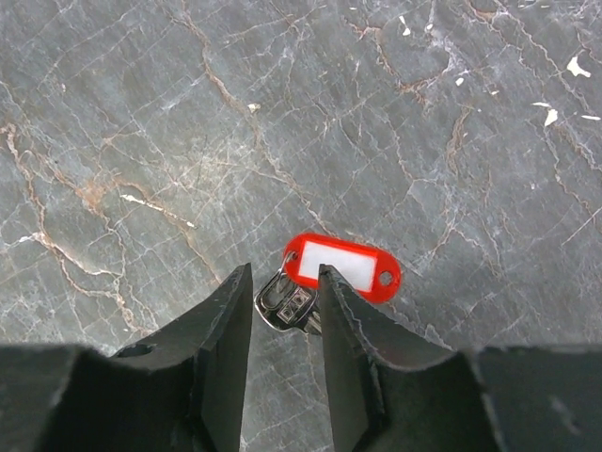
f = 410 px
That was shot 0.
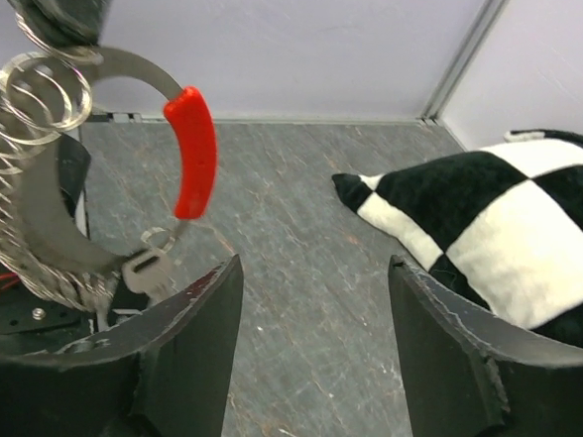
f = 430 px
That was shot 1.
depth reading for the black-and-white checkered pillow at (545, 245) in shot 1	47.1 centimetres
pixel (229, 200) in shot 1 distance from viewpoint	60.4 centimetres
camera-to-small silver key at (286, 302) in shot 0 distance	16.6 centimetres
